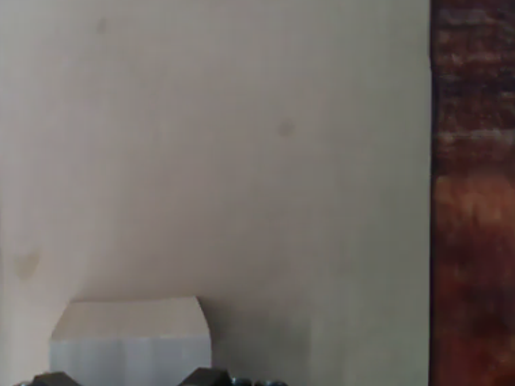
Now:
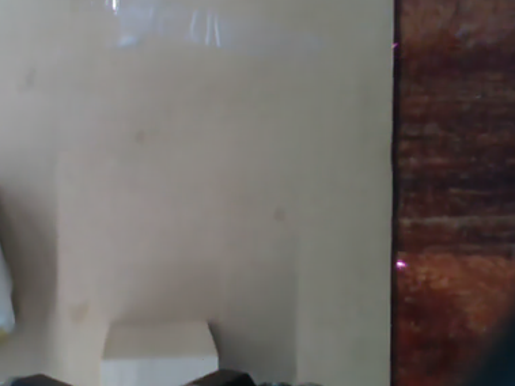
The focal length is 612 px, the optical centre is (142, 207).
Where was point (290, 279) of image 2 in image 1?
[301, 214]
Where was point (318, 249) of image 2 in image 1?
[337, 174]
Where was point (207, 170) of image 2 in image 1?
[192, 72]
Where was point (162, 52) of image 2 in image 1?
out of view
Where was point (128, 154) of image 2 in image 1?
[87, 52]
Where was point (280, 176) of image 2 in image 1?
[287, 78]
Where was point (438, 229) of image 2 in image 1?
[488, 145]
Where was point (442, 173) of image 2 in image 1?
[493, 73]
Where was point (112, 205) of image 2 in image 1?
[67, 122]
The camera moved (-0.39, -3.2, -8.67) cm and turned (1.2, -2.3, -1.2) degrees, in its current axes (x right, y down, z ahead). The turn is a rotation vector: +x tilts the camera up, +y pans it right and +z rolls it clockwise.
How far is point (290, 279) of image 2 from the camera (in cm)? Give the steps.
Match in image 1: (301, 214)
Lens distortion: small
Corrected for the turn = (301, 214) rotated by (-1.2, 2.3, 1.2) degrees = (327, 231)
Shift in y = 231 - 279 = -48 px
Pixels from centre = 231 - 207 = 24 px
Depth = (focal length * move down - pixels from centre * move ahead) / shift = (612 * (-3.2) - 24 * (-8.67)) / (-48) = (-1958.4 - (-208.08)) / (-48) = -1750.32 / (-48) = 36.5 cm
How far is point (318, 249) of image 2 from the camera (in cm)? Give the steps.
Match in image 1: (337, 174)
Lens distortion: small
Corrected for the turn = (337, 174) rotated by (-1.2, 2.3, 1.2) degrees = (365, 191)
Shift in y = 191 - 249 = -58 px
Pixels from centre = 191 - 207 = -16 px
Depth = (focal length * move down - pixels from centre * move ahead) / shift = (612 * (-3.2) - (-16) * (-8.67)) / (-58) = (-1958.4 - 138.72) / (-58) = -2097.12 / (-58) = 36.2 cm
